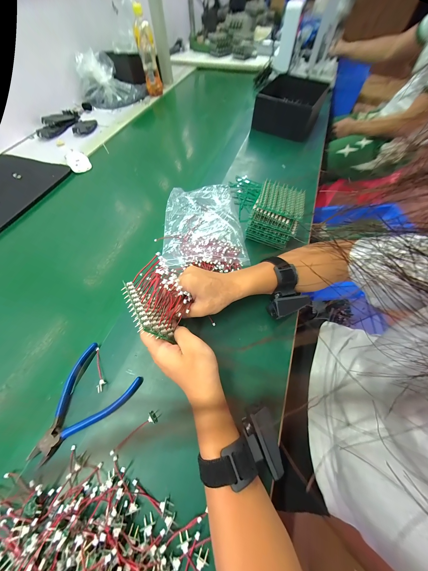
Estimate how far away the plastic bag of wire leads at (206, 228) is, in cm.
41.6
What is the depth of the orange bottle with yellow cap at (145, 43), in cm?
73.9
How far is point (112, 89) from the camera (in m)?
0.684
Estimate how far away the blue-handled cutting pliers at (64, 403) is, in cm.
25.5
